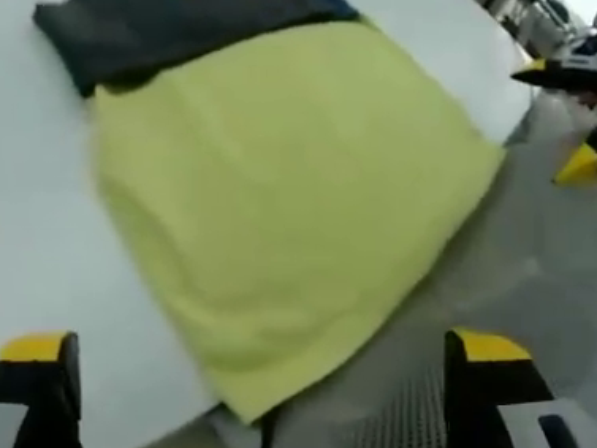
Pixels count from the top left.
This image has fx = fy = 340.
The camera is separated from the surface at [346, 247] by 223 mm.
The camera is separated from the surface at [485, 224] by 290 mm.
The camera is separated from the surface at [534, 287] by 285 mm.
